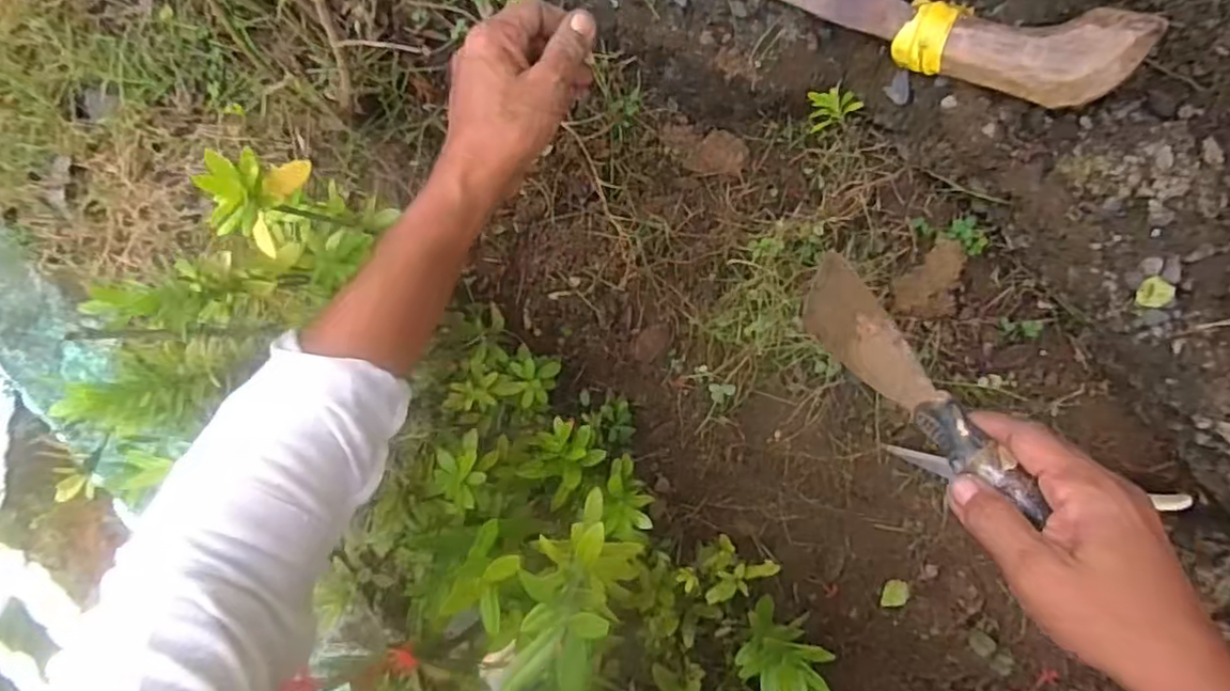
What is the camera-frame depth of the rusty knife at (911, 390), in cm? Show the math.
Edges: (817, 269), (1039, 530)
Physical span across the view ≈ 18.4 cm
Apparent span = √((1039 - 817)² + (530 - 269)²) = 343 px
Focal length ≈ 680 px
Distance = focal length × physical span / apparent span = 680 × 18.4 / 343 = 36.5 cm
